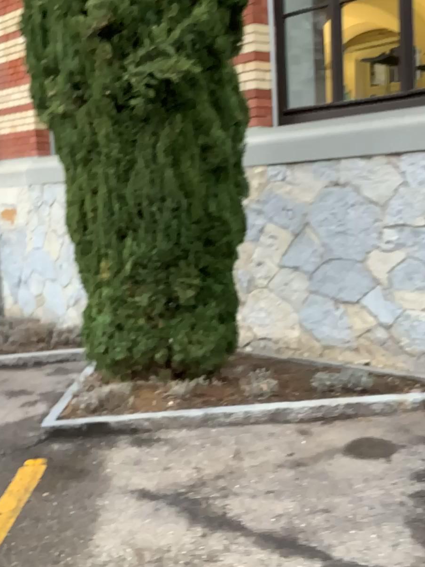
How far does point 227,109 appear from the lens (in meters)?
4.77

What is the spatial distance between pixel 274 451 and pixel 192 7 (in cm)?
263

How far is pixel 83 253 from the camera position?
4.87 meters

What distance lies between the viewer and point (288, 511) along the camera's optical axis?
3279 millimetres

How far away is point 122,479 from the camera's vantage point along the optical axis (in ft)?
12.5

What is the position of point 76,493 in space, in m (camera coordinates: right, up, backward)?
(-0.66, -1.02, -3.66)

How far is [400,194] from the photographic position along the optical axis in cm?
498

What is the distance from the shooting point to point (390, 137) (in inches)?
196

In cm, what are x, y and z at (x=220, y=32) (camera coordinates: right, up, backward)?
(5, 154, -462)

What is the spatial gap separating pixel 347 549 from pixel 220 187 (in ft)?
8.32

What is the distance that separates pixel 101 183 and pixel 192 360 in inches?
49.7

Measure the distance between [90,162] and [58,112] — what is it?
0.38m

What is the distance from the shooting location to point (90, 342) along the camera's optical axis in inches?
193

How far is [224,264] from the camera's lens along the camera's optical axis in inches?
192

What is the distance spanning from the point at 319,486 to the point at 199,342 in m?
1.54

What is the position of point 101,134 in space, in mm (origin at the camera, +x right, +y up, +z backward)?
(-677, 906, -4565)

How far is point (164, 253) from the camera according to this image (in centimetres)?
464
